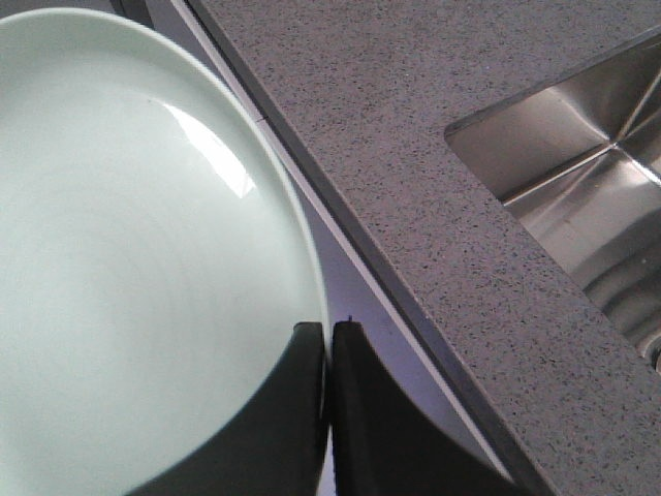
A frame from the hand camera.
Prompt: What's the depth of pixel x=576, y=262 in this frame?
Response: In camera coordinates, pixel x=576, y=262 has a depth of 612 millimeters.

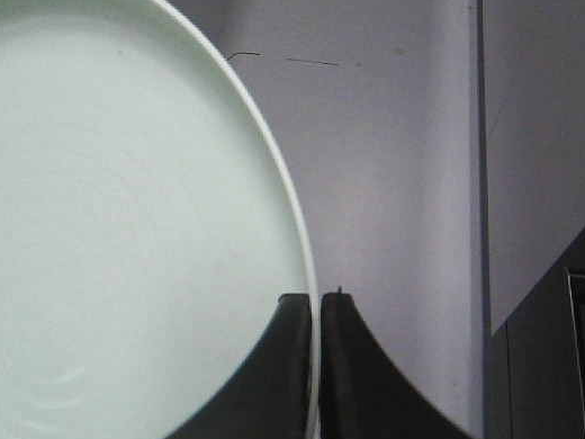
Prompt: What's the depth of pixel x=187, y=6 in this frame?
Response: In camera coordinates, pixel x=187, y=6 has a depth of 1667 millimeters.

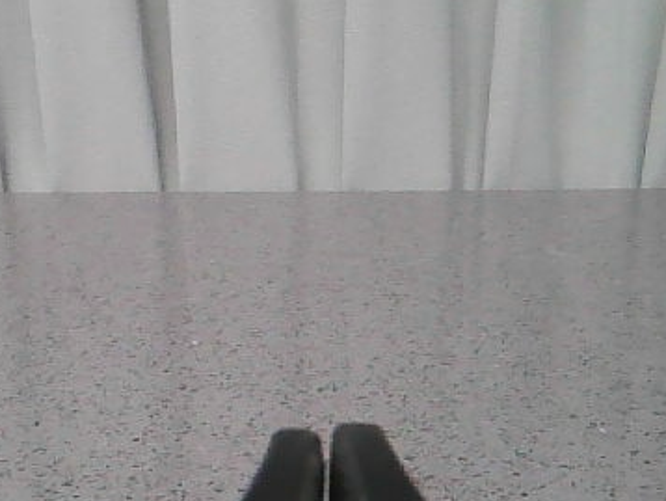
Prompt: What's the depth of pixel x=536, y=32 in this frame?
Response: In camera coordinates, pixel x=536, y=32 has a depth of 728 millimeters.

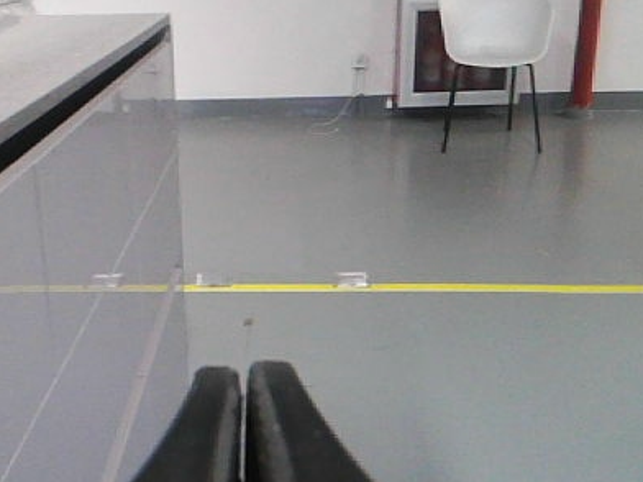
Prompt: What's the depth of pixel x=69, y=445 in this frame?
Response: In camera coordinates, pixel x=69, y=445 has a depth of 712 millimeters.

